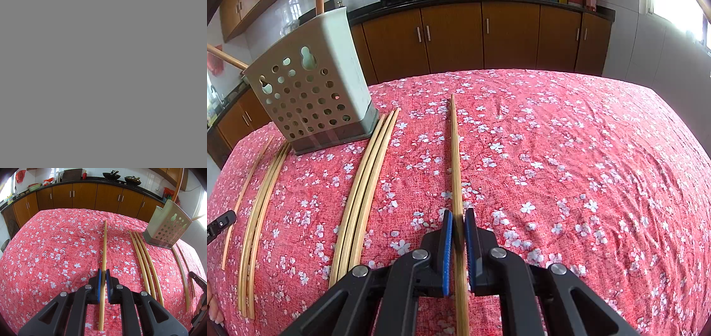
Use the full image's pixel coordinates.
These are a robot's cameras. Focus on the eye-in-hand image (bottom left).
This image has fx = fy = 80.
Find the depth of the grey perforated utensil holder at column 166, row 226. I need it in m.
approx. 0.148 m
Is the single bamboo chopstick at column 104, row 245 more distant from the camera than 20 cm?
nope
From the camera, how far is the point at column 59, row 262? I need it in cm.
approx. 12.7 cm
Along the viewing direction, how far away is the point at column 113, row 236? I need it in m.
approx. 0.196 m
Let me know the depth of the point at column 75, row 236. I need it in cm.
approx. 17.6 cm
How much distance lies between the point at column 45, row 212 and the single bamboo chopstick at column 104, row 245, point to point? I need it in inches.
approx. 12.5 in
